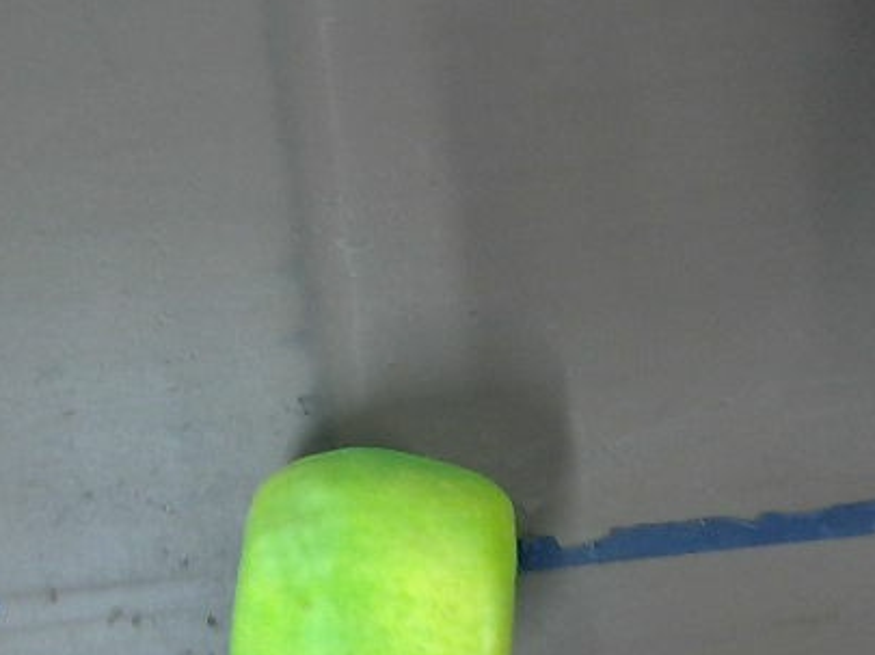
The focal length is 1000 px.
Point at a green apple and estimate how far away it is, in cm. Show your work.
Location: (370, 634)
Edge pixels: (236, 598), (509, 623)
Apparent size = sqrt((509 - 236)**2 + (623 - 598)**2) = 274 px
Physical size ~ 6.4 cm
Distance from the camera = focal length * physical size / apparent size = 1000 * 6.4 / 274 = 23.4 cm
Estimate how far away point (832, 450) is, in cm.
28.4
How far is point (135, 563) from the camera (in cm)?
29.4
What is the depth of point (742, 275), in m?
0.278
